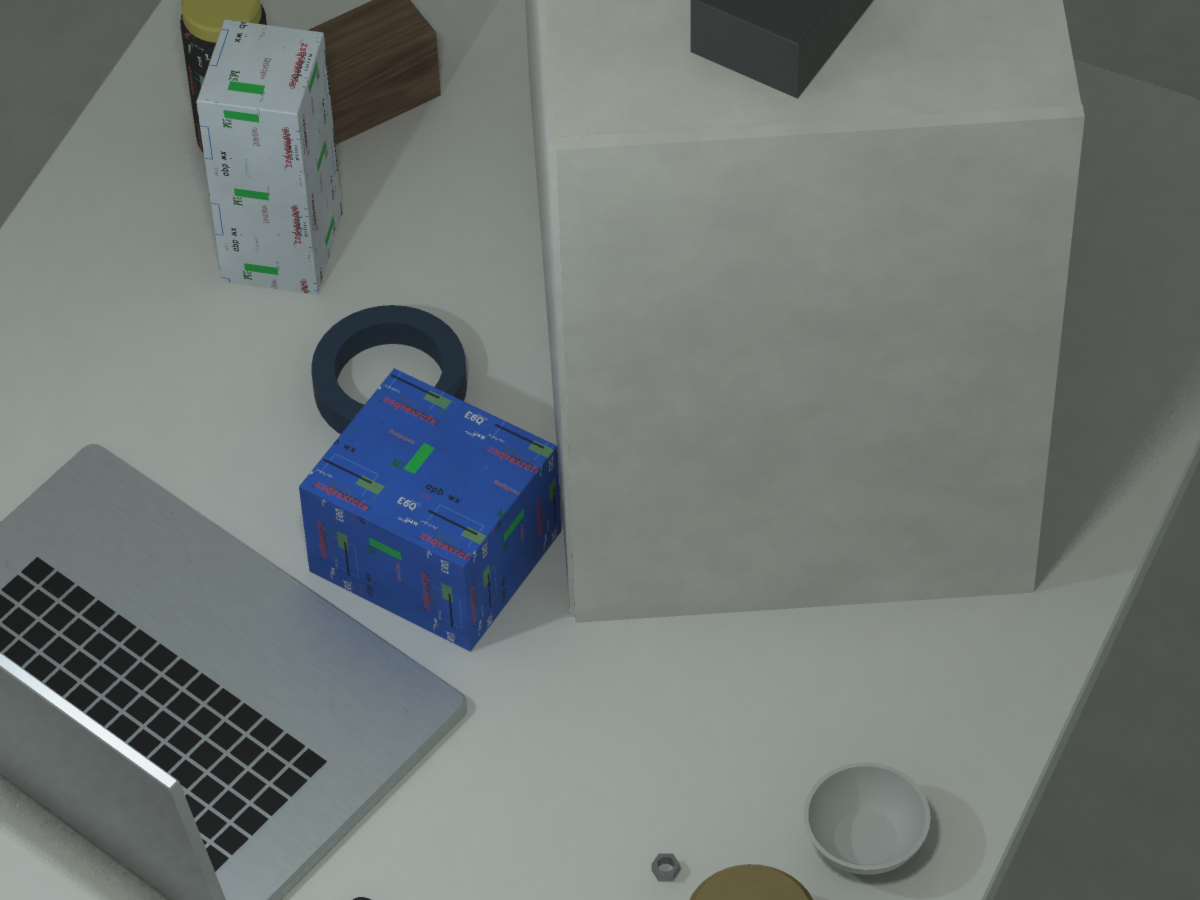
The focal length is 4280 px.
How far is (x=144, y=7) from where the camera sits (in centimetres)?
435.3

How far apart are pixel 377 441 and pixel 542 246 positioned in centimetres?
25.9

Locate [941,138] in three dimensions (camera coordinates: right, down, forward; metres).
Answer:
(0.200, -0.182, 2.505)

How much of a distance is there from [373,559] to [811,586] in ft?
0.96

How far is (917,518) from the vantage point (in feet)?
9.20

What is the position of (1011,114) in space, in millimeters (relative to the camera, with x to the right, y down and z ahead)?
(241, -196, 2500)

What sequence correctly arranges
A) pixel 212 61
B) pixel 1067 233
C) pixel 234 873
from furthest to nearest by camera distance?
pixel 212 61, pixel 234 873, pixel 1067 233

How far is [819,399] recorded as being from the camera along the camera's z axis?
269.7cm

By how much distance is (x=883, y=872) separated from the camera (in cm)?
273.0

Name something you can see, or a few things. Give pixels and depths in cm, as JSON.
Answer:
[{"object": "box", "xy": [431, 508], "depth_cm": 281.2}]

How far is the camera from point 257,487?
2.95m

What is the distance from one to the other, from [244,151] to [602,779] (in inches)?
19.95

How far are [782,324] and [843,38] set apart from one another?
195 mm

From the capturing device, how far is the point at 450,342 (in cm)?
299.1

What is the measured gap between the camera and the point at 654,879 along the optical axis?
2752mm

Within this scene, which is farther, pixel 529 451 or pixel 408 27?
pixel 408 27

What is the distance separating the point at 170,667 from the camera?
284.4cm

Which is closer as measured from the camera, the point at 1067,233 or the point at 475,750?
the point at 1067,233
